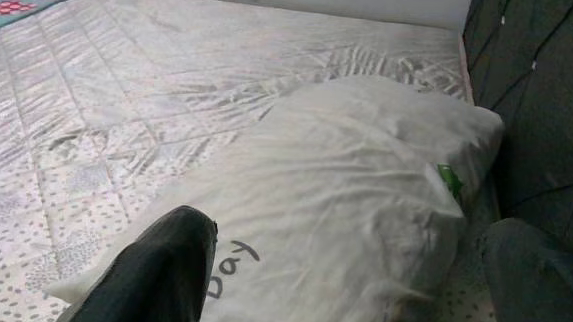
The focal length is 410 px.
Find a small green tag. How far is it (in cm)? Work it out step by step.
Location: (455, 185)
Edges: (441, 164), (459, 191)
Apparent size = sqrt((459 - 441)**2 + (191 - 164)**2) = 32 px
Actual size ~ 3.9 cm
Depth = focal length * actual size / apparent size = 410 * 3.9 / 32 = 50.0 cm
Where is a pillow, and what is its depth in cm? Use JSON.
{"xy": [332, 205], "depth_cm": 39.8}
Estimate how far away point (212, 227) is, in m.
0.100
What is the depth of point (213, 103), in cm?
84.7
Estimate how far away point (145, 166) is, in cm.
67.4
